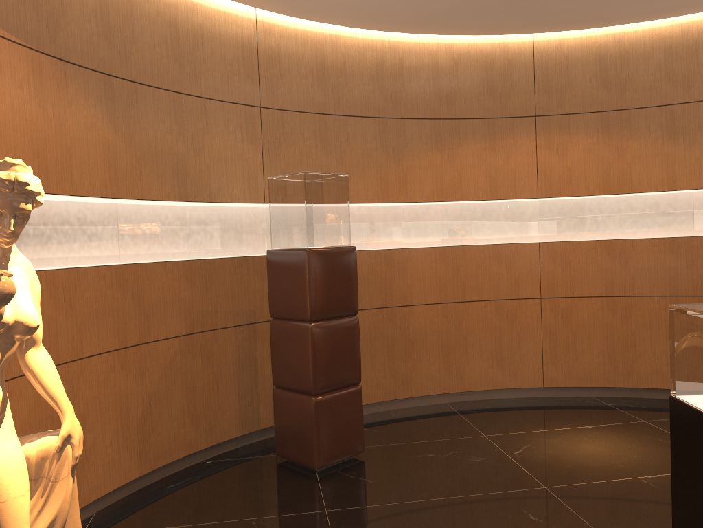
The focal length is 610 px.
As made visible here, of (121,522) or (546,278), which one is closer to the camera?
(121,522)

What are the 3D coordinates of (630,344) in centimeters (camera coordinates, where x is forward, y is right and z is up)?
(549, 252, -72)

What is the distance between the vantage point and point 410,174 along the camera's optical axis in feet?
17.8

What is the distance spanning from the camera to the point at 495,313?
5.62 m

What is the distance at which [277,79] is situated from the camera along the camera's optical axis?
482 centimetres

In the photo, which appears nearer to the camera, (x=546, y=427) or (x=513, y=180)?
(x=546, y=427)

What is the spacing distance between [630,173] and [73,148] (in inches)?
178

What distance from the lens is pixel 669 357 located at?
212 inches

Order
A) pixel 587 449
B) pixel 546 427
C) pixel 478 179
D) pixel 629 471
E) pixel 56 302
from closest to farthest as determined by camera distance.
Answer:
pixel 56 302 < pixel 629 471 < pixel 587 449 < pixel 546 427 < pixel 478 179

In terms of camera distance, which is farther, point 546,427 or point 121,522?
point 546,427

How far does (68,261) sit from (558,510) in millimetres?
3042

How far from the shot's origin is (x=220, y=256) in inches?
176

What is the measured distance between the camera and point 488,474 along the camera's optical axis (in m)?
3.91

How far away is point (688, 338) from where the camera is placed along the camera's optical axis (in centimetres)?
234

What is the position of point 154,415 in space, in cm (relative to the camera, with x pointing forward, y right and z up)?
(396, -128, -98)

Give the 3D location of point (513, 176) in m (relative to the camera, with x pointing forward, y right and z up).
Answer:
(5.58, 1.49, 0.80)

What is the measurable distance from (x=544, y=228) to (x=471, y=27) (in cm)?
189

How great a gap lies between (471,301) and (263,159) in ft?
7.53

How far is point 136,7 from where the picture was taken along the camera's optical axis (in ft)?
12.8

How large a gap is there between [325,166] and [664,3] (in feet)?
9.80

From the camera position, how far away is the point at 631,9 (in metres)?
4.93

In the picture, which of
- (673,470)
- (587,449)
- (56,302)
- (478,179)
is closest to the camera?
(673,470)

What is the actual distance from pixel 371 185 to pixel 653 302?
8.92 ft
